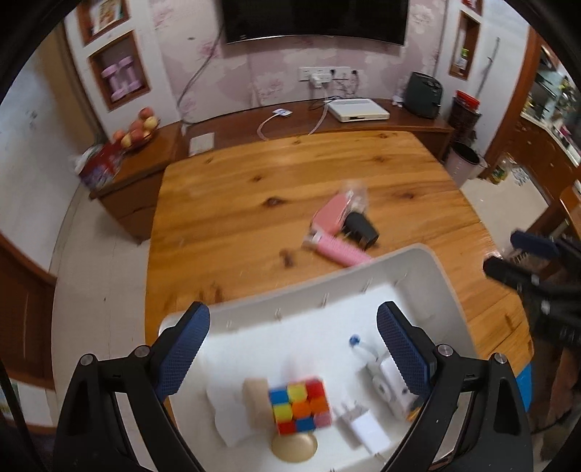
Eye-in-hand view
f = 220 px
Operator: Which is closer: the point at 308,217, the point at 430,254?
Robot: point at 430,254
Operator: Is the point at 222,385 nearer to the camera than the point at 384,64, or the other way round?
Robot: point at 222,385
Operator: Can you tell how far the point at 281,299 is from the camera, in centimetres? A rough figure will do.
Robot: 22
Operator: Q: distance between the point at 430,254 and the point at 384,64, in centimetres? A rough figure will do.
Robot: 151
